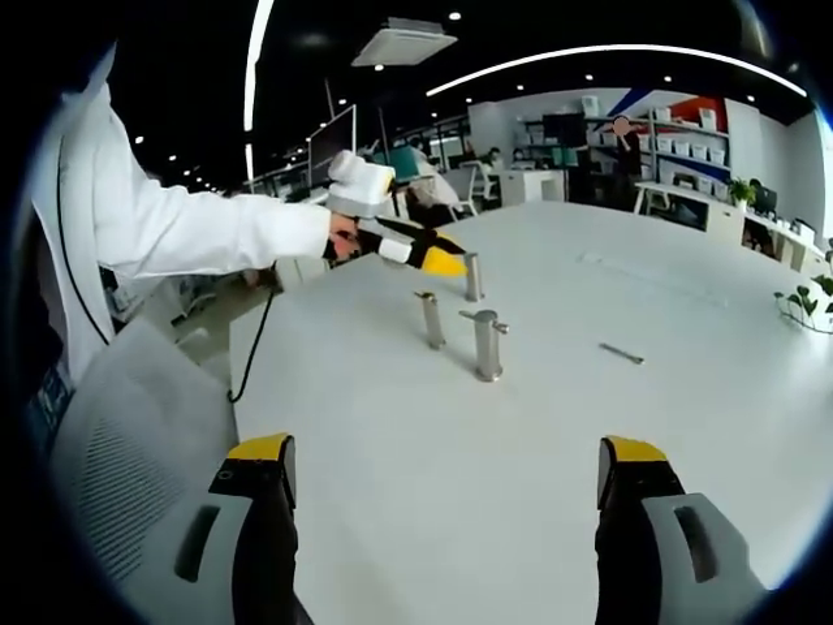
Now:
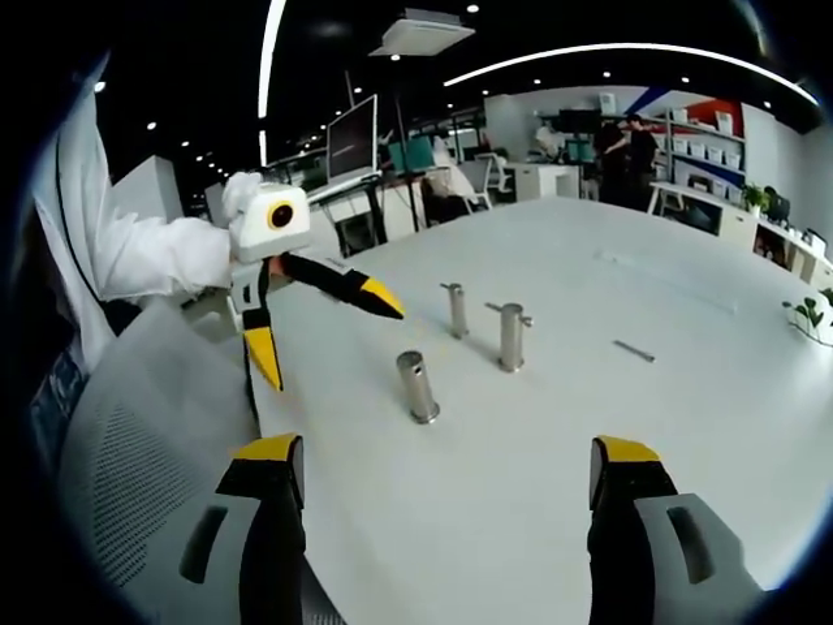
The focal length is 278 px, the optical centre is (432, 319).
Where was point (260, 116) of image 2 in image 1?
[247, 129]
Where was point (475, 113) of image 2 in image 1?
[460, 122]
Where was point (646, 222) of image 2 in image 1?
[632, 222]
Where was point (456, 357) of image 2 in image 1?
[433, 367]
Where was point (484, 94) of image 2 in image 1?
[468, 102]
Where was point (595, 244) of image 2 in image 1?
[578, 246]
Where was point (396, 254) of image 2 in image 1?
[374, 265]
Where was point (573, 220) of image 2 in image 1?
[556, 224]
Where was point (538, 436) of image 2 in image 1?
[518, 447]
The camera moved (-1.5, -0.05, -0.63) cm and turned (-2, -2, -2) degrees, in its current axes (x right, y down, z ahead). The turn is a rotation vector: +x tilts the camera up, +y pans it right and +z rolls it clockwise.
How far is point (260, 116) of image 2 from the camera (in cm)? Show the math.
Match in image 1: (247, 129)
Lens distortion: too large to triangulate
Estimated depth ≈ 304.9 cm
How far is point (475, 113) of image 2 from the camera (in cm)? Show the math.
Match in image 1: (460, 122)
Lens distortion: too large to triangulate
Estimated depth ≈ 475.0 cm
